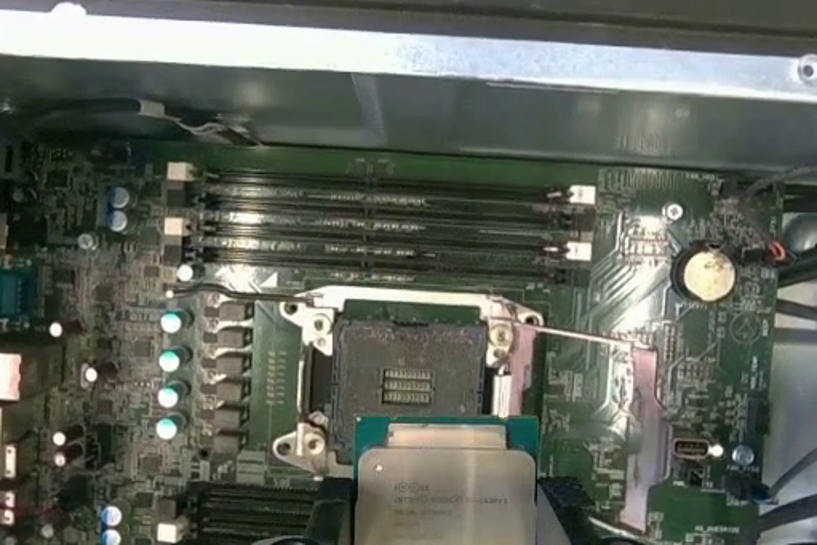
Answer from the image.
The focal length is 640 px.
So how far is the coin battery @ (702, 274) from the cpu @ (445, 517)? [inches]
6
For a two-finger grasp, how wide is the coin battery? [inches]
1
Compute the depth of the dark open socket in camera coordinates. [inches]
10
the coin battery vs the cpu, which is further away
coin battery
